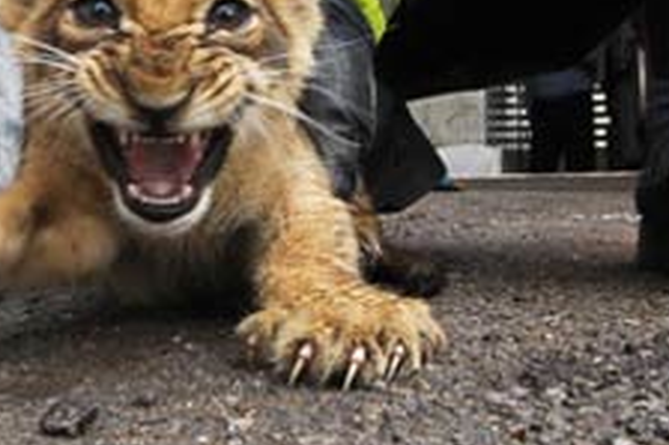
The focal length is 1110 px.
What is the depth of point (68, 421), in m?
0.369
